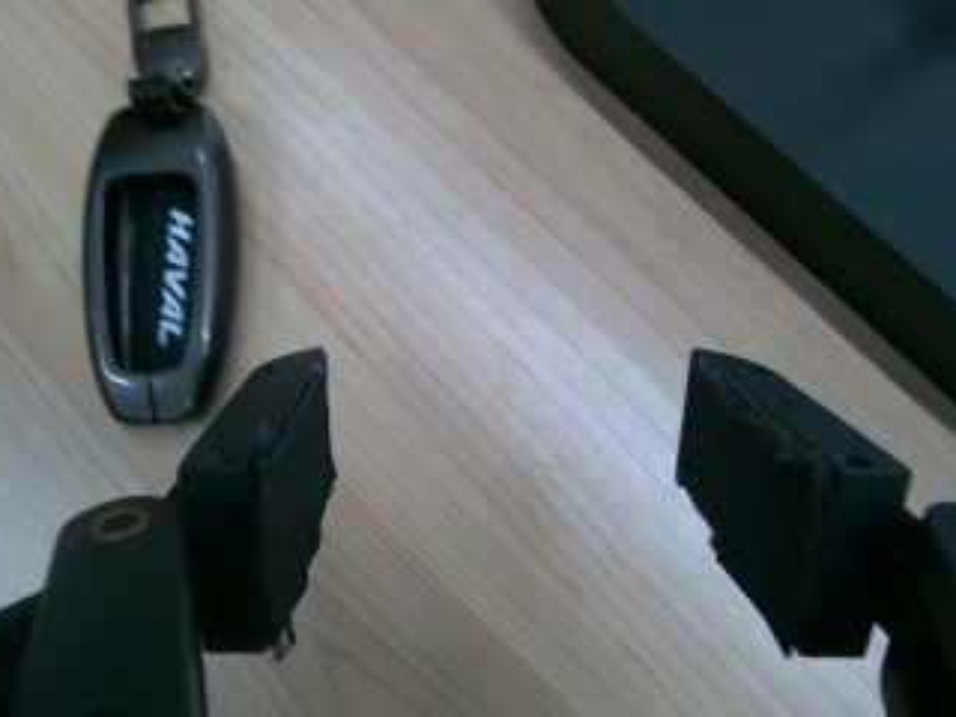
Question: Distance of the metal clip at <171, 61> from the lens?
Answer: 0.191 m.

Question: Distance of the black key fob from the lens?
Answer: 0.172 m.

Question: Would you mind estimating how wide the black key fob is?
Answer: 0.038 m.

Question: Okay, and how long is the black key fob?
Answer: 0.083 m.

